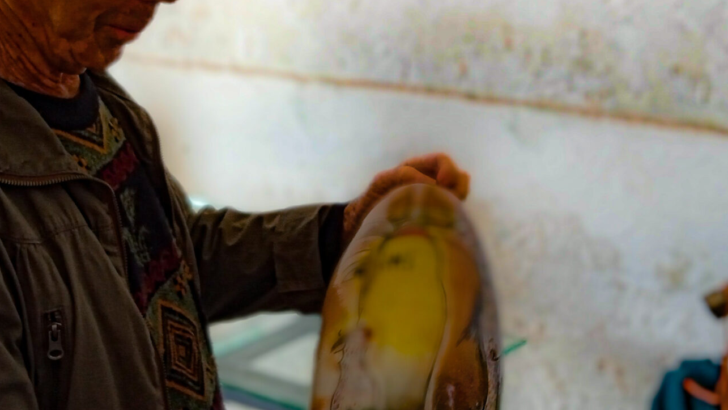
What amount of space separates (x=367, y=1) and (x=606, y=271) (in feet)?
2.34

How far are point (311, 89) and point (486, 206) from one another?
1.55 feet

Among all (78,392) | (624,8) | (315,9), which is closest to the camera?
(78,392)

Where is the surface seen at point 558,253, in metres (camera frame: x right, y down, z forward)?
(0.36, 0.09, 2.21)

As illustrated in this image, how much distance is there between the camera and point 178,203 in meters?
1.45

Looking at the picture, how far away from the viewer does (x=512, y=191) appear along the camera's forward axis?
224 cm

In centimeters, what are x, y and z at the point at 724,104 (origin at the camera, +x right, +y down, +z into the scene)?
(60, -17, 196)

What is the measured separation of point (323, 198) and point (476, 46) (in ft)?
1.71

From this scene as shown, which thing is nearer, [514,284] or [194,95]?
[514,284]

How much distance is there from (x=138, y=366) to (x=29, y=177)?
0.23 metres

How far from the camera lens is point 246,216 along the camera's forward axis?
1538 millimetres

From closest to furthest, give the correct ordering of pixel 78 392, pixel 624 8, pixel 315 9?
pixel 78 392
pixel 624 8
pixel 315 9

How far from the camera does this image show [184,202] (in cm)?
150

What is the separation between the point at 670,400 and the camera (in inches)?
65.7

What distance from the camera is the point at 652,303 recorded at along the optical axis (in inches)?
83.3

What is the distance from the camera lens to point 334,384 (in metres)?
1.26

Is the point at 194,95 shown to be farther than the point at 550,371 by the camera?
Yes

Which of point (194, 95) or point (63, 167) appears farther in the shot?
point (194, 95)

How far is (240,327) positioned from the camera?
241 centimetres

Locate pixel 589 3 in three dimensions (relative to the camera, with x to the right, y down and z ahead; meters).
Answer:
(0.40, -0.36, 2.07)

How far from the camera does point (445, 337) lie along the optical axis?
1.26 metres

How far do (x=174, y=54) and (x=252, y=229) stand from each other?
4.22ft

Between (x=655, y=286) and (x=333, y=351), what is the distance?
3.24 ft
